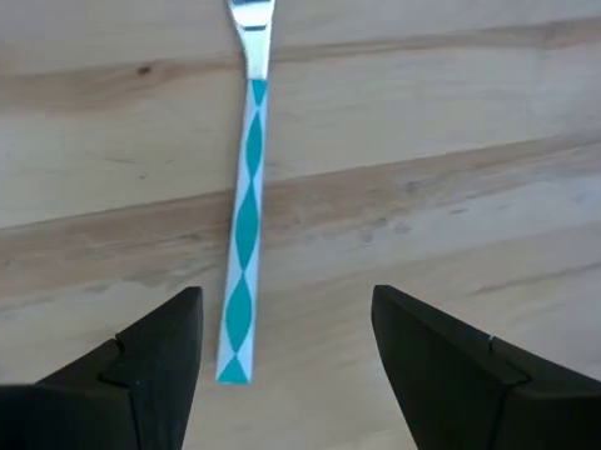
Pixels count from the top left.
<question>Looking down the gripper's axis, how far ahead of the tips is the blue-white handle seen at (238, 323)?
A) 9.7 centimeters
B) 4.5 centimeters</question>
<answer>B</answer>
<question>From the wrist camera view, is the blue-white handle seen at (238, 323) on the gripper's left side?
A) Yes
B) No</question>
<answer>A</answer>
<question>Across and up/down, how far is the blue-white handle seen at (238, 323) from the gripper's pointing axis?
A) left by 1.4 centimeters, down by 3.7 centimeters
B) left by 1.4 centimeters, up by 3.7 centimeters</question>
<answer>A</answer>
